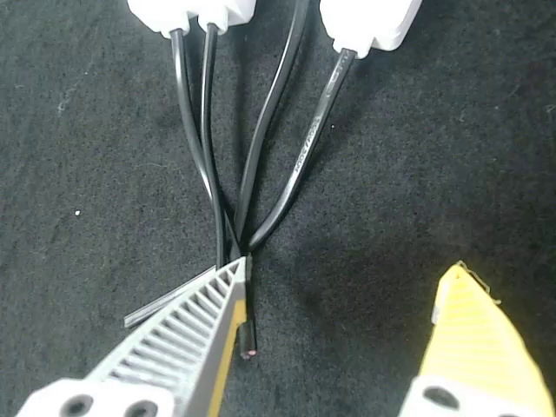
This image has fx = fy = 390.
Taking the spot at (x=507, y=91) as the reference, the spot at (x=61, y=282) is farther away by 47 millimeters.
The distance from the camera to the spot at (x=162, y=139) is 169 millimeters.
The estimated depth of the spot at (x=460, y=16) from the camera is 137 millimeters.
The range from the camera to the spot at (x=118, y=337) is 166 millimeters.
The scene depth at the spot at (x=114, y=328) is 166 millimeters.
The camera is separated from the spot at (x=214, y=166) by 155 millimeters.
The distance of the spot at (x=61, y=282) from the spot at (x=162, y=139) is about 79 millimeters.
